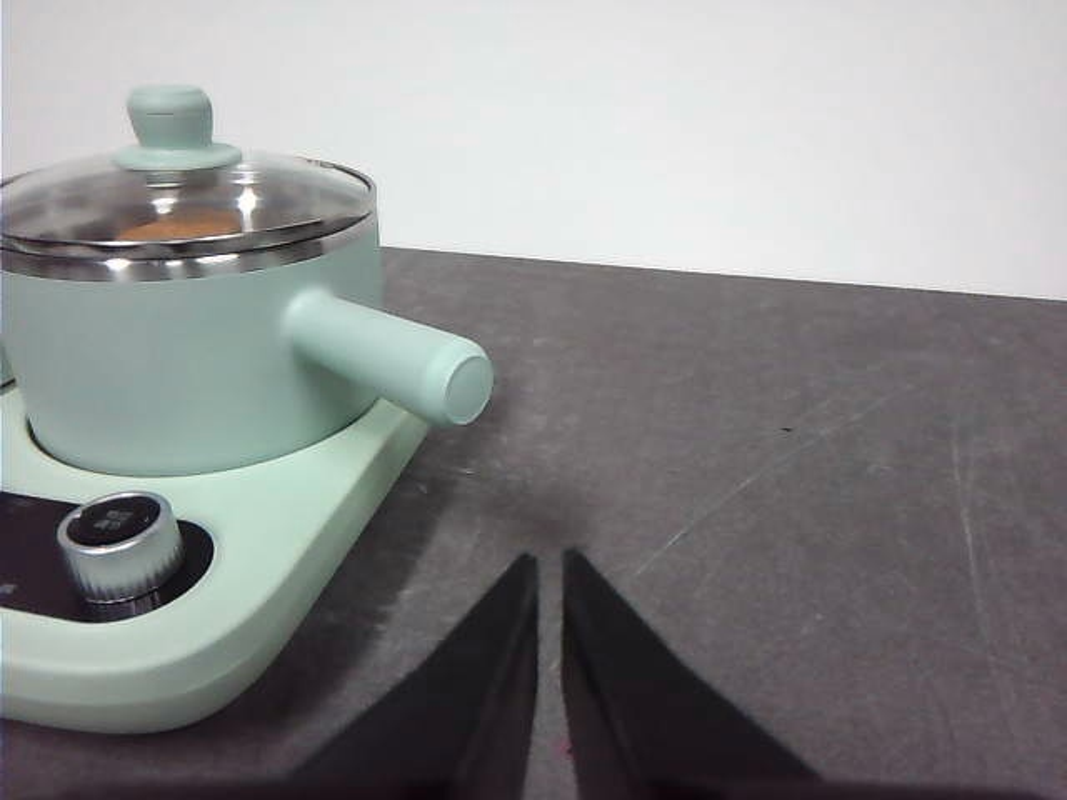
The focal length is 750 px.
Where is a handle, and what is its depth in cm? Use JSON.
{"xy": [435, 374], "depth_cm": 24.5}
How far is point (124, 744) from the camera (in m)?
0.249
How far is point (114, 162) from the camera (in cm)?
30.2
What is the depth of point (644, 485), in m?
0.395
